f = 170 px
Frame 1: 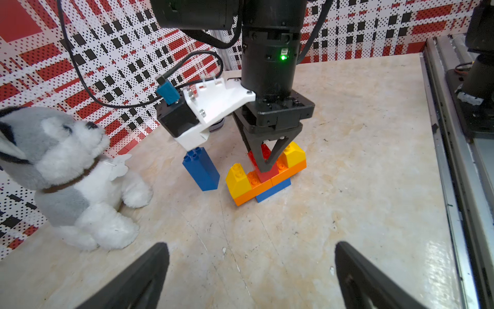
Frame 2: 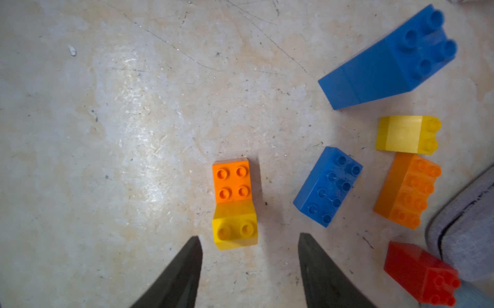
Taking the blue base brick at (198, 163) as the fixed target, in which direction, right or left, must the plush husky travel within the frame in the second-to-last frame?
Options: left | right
right
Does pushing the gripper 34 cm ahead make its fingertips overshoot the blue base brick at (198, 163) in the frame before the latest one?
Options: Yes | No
Yes
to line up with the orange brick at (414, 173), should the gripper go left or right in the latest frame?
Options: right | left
right
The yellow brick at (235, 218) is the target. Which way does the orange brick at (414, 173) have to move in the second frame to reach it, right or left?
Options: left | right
left
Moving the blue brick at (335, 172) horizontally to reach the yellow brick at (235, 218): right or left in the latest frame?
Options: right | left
left
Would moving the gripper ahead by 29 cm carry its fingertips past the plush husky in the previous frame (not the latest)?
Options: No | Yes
Yes
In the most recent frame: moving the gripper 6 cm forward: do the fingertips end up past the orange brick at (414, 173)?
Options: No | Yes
No
